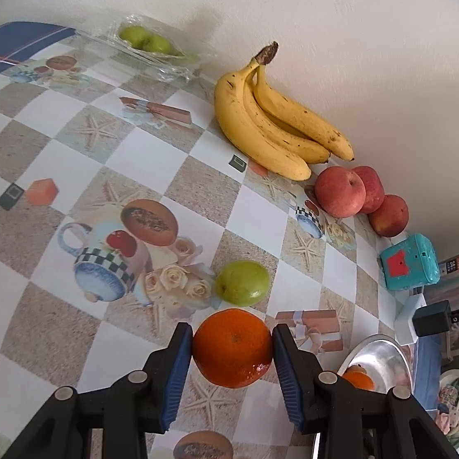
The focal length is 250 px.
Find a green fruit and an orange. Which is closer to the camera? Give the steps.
Green fruit: at (244, 282), depth ≈ 19.7 cm
Orange: at (233, 347), depth ≈ 10.6 cm
Compare the depths: 10.6 < 19.7
Answer: orange
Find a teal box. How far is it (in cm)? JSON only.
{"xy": [409, 261], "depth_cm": 32.5}
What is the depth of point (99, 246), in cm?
18.2
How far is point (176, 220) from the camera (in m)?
0.222
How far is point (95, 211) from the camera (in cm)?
18.9
